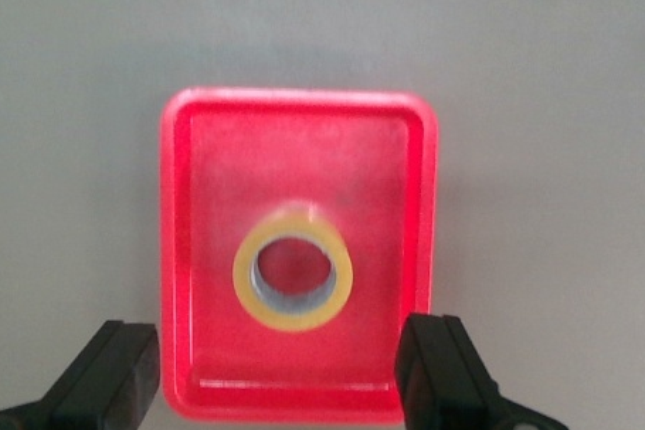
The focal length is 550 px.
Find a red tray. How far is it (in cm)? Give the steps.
Position in the image: (258, 161)
Edges: (291, 420), (300, 91)
Apparent size = √((300 − 291)² + (420 − 91)²) = 329 px
True size ≈ 33.0 cm
Depth = focal length × true size ÷ apparent size = 550 × 33.0 ÷ 329 = 55.2 cm
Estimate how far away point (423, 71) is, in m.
0.545
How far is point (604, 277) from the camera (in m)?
0.565
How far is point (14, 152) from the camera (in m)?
0.553
